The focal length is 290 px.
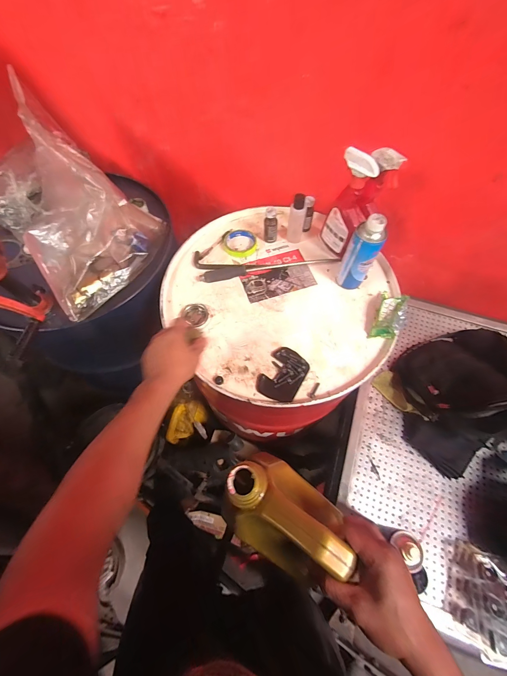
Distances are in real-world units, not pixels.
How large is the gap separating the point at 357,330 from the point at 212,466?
0.779 metres

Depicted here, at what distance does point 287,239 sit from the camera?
77.4 cm

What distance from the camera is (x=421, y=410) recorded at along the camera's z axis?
0.832 meters

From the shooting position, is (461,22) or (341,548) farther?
(461,22)

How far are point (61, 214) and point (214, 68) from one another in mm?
498

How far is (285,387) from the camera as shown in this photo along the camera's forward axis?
61.1 cm

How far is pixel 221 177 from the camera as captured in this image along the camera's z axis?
85.8 centimetres

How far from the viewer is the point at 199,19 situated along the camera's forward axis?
0.565m

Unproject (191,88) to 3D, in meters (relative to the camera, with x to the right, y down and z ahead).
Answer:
(-0.148, -0.597, 0.687)

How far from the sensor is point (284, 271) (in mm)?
738

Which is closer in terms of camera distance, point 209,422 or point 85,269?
point 85,269

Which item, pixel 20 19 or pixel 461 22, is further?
pixel 20 19

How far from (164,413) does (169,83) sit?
30.60 inches

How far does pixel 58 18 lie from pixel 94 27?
8.3cm

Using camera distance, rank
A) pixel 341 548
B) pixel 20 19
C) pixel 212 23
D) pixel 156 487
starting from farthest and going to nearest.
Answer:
pixel 156 487 > pixel 20 19 > pixel 212 23 > pixel 341 548

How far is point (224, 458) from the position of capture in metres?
1.128

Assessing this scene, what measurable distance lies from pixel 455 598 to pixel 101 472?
80.5 centimetres

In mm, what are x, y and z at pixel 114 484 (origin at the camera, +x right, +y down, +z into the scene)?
(-151, 160, 313)

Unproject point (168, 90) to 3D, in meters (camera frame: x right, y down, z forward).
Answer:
(-0.209, -0.609, 0.705)

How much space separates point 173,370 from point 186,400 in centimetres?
79.0

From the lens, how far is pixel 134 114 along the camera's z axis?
0.774 m

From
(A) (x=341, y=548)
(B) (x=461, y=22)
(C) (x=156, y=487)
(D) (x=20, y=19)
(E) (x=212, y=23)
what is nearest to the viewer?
(A) (x=341, y=548)

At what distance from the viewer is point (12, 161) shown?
79.7 centimetres
